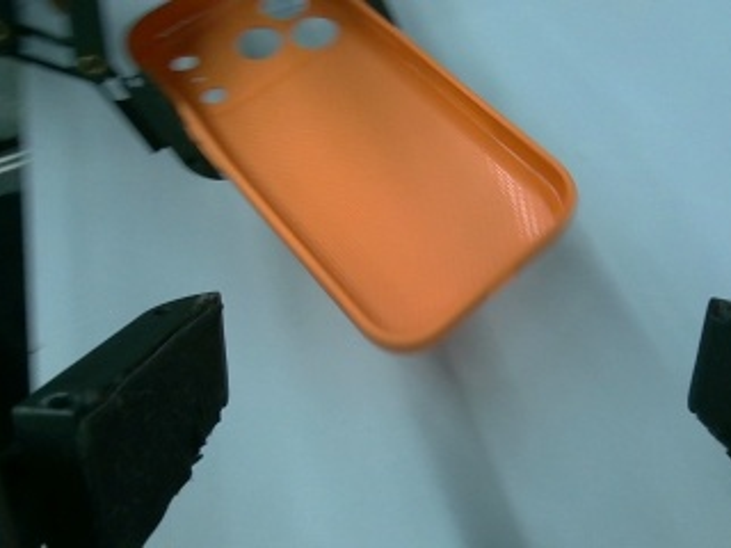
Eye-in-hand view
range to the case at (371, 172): 16.5 cm.
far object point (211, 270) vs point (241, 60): Point (211, 270).
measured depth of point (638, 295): 19.3 cm.
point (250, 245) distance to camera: 22.5 cm.
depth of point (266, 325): 20.7 cm.
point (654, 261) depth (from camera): 19.9 cm.
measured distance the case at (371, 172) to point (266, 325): 8.1 cm.
